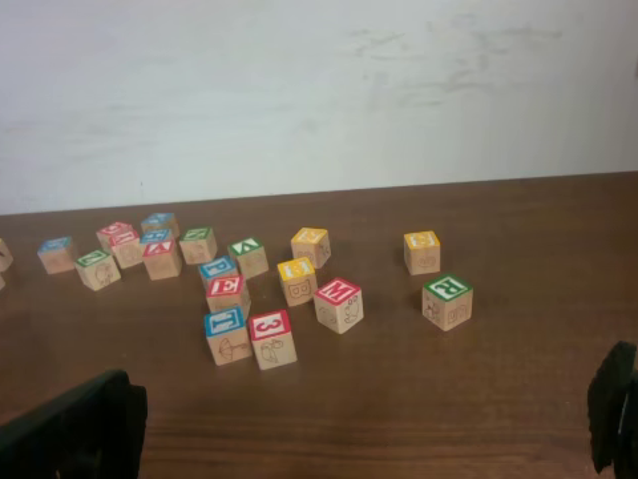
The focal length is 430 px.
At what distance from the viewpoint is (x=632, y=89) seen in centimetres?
51.9

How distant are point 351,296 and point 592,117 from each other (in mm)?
433

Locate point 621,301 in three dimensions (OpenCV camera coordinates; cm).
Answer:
(25.7, 5.3, 34.9)

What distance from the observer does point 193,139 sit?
0.616 m

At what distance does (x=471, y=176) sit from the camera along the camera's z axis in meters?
0.599

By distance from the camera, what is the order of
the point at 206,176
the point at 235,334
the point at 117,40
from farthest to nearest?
the point at 206,176, the point at 117,40, the point at 235,334

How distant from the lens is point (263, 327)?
1.102 ft

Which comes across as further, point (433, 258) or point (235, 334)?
point (433, 258)

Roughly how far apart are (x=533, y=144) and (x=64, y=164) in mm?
674

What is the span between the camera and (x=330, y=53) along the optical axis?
538 millimetres

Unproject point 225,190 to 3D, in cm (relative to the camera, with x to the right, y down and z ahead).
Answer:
(-13.8, -7.2, 65.3)

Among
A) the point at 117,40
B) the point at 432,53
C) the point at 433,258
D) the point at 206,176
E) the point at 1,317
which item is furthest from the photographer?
the point at 206,176

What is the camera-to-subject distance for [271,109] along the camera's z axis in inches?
22.92

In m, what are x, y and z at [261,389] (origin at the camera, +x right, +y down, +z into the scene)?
(-0.042, 0.111, 0.323)

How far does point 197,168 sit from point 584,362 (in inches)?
21.11

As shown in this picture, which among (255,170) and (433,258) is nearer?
(433,258)

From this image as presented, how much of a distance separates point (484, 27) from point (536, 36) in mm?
65

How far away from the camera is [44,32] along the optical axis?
0.567 metres

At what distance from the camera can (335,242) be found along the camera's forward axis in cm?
50.1

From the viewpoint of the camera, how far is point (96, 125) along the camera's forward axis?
62.1cm

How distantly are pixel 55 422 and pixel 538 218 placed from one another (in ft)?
1.695

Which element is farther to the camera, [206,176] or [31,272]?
[206,176]

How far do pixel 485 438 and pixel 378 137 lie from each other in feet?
1.370
